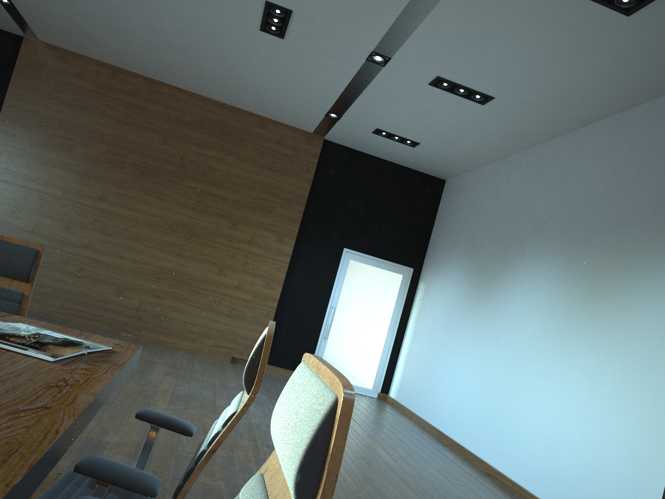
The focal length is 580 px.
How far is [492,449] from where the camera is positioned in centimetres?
593

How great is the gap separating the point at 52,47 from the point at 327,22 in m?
4.88

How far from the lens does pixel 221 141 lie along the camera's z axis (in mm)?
8578

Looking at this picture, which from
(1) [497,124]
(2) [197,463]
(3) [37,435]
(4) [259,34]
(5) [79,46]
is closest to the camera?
(3) [37,435]

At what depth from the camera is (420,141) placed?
788cm

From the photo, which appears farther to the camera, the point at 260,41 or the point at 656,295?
the point at 260,41

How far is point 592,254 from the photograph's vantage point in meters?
5.24

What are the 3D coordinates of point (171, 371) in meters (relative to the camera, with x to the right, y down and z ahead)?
(-1.86, 1.11, 6.65)

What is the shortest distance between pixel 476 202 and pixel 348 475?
189 inches

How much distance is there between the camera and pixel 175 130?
844 centimetres

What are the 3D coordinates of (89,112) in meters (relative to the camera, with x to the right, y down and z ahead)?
(-3.46, -2.32, 8.19)

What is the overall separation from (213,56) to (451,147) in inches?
129

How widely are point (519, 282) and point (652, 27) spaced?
292cm

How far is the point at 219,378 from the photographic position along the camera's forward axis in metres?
7.09

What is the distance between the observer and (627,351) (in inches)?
177

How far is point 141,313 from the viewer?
8.35 m

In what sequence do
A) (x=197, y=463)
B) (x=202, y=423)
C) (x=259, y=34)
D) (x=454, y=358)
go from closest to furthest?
(x=197, y=463) < (x=202, y=423) < (x=259, y=34) < (x=454, y=358)

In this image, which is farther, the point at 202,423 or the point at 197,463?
the point at 202,423

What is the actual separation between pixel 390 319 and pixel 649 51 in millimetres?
5666

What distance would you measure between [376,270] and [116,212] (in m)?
4.01

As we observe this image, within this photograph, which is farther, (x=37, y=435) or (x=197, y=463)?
(x=197, y=463)

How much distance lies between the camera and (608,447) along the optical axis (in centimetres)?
440

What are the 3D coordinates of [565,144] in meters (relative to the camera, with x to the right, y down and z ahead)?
(2.52, -1.42, 6.20)
